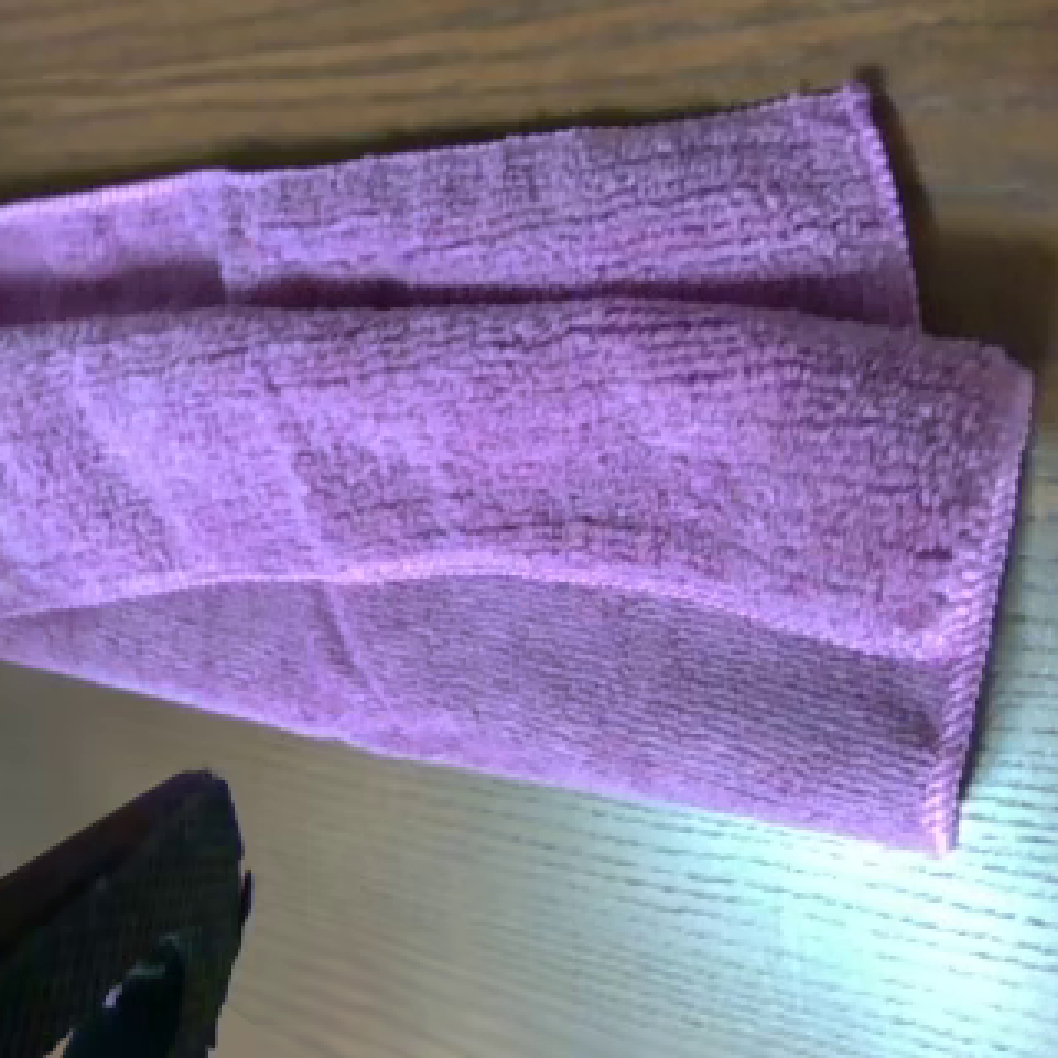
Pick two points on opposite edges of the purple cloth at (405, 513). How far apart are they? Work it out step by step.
Real size ≈ 13.2 cm
Opposite edges: (364, 746), (470, 147)
Apparent size = √((470 − 364)² + (746 − 147)²) = 608 px
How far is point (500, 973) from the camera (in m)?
0.269
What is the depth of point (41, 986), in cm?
6.7
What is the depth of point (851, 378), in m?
0.164
